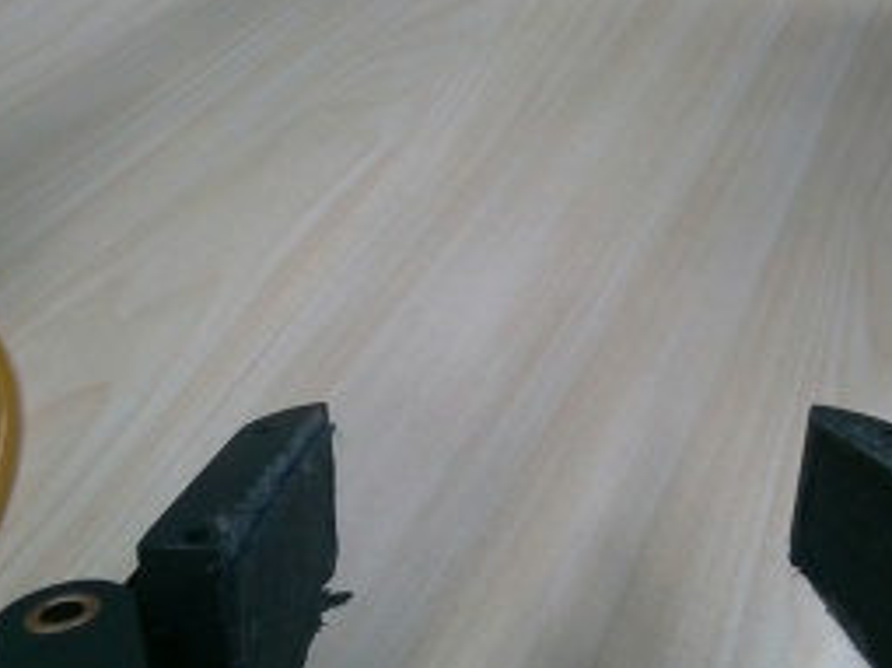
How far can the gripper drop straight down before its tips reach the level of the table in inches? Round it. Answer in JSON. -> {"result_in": 2}
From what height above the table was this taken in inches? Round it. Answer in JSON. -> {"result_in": 6}
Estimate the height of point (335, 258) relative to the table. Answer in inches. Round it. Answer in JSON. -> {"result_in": 0}
